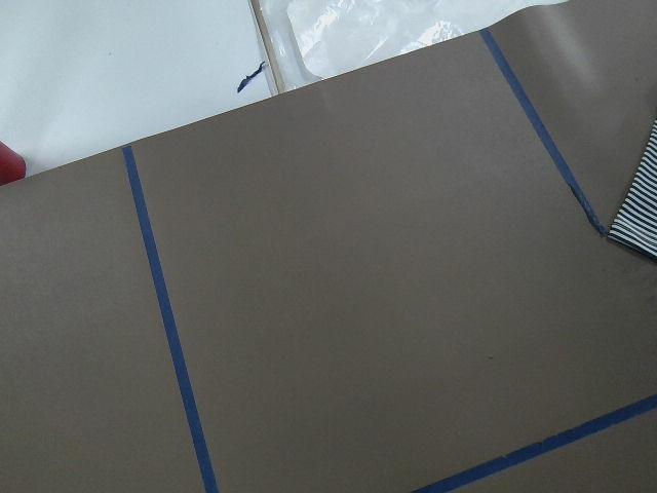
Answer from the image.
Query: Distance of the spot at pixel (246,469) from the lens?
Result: 40 cm or so.
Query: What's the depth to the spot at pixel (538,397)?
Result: Roughly 40 cm.
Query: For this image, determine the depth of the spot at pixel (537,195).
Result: Around 46 cm.
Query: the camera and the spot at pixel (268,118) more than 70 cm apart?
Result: no
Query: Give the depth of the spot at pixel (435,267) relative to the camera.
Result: That's 44 cm.
